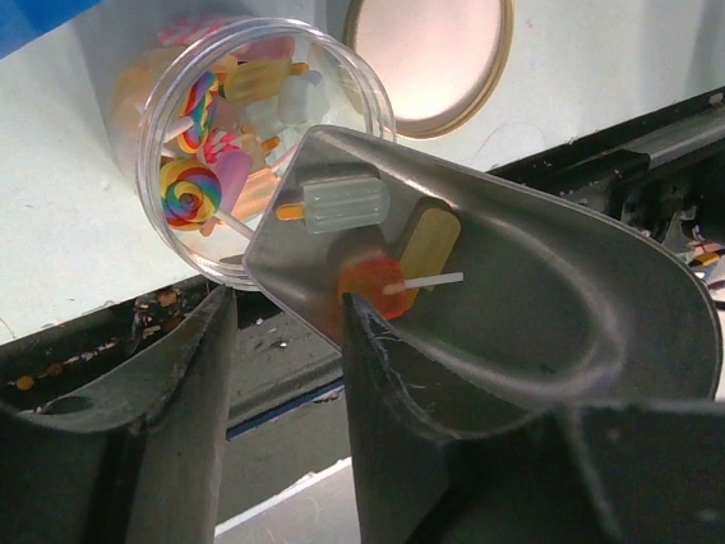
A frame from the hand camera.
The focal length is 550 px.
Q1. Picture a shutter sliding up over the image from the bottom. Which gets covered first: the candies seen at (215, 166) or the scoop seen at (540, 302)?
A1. The scoop.

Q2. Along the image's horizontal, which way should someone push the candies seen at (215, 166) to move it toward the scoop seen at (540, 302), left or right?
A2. Right.

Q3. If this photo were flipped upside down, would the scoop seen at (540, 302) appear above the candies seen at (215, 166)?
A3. Yes.

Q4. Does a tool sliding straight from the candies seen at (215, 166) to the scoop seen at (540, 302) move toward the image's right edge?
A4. Yes.

